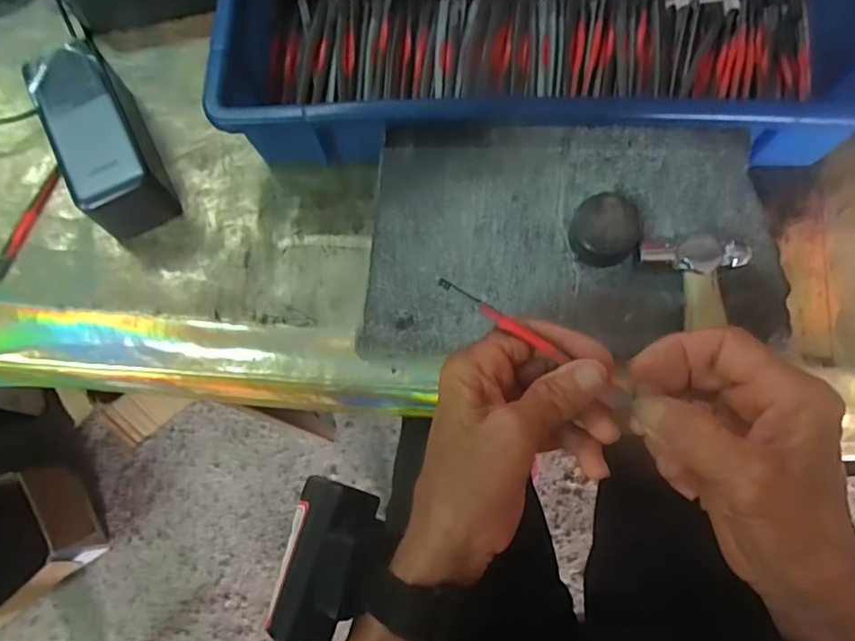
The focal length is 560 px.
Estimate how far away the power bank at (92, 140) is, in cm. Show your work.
Edges: (58, 48), (141, 235)
Real size ≈ 14.5 cm
Size in the image = √((141 − 58)² + (235 − 48)²) = 205 px
Depth = focal length × real size ÷ size in the image = 560 × 14.5 ÷ 205 = 39.6 cm
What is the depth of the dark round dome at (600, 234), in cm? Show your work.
Edges: (604, 191), (604, 268)
Real size ≈ 4.4 cm
Size in the image = 268 − 191 = 77 px
Depth = focal length × real size ÷ size in the image = 560 × 4.4 ÷ 77 = 32.0 cm
